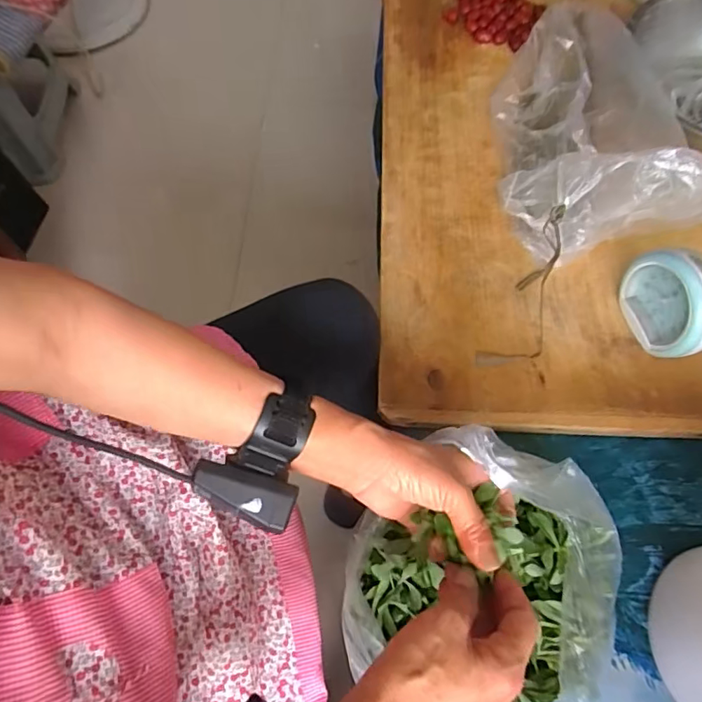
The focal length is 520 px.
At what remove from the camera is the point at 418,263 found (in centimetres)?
62.3

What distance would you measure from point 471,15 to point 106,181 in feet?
3.440

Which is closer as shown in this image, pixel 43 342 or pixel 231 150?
pixel 43 342

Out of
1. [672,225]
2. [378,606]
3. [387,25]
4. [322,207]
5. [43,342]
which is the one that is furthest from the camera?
[322,207]

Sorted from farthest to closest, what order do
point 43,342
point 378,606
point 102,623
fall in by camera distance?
1. point 378,606
2. point 102,623
3. point 43,342

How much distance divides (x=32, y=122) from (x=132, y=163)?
0.269m

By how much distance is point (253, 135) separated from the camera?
1497mm

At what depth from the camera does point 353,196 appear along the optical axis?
5.307 ft

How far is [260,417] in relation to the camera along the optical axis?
1.121ft

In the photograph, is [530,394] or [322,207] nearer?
[530,394]

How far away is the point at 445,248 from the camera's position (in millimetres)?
632

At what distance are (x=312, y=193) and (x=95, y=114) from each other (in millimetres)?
608

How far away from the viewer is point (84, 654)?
30.6 cm

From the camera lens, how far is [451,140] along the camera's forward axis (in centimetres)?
70.6

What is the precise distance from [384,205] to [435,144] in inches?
5.05

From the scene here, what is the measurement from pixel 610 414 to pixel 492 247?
0.789 ft

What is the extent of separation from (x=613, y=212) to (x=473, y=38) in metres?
0.418

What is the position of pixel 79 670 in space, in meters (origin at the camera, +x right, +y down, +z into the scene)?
(-0.156, 0.184, 0.304)

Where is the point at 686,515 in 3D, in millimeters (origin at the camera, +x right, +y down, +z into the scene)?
(350, 171, 521)

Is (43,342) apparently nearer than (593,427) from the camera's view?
Yes

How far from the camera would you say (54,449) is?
0.379m

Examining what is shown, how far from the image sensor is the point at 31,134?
3.860 feet

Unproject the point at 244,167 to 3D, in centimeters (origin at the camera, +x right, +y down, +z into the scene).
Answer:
(-30.5, -53.3, 152.4)
